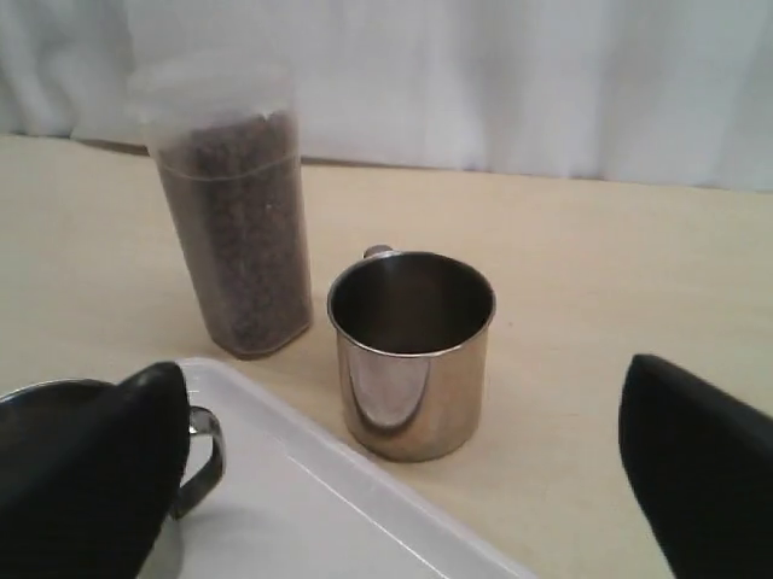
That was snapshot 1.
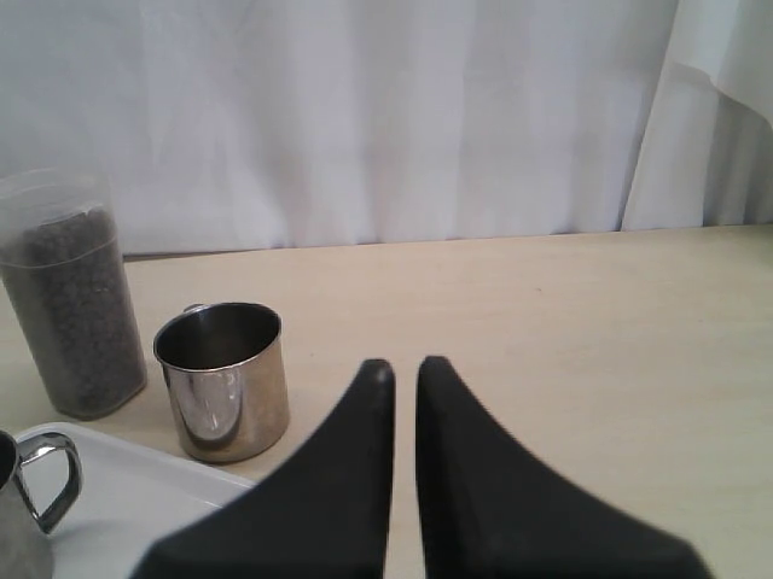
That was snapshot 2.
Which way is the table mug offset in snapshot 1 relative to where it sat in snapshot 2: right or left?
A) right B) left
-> A
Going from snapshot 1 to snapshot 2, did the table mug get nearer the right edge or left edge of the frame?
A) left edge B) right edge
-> A
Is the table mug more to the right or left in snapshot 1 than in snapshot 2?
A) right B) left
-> A
